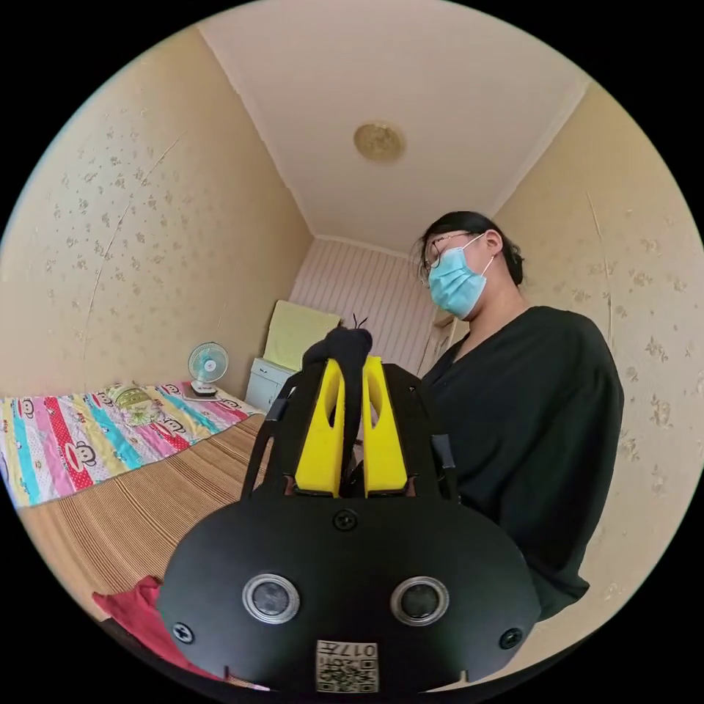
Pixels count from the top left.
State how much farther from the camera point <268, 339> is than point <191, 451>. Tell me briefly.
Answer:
The gap is 1.73 metres.
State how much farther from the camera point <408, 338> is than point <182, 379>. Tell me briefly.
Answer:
The gap is 1.26 metres.
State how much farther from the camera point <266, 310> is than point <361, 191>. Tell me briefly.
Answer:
The gap is 0.53 metres.
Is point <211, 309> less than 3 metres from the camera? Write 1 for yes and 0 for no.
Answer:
1
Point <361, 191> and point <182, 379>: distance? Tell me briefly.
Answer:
About 2.44 metres.
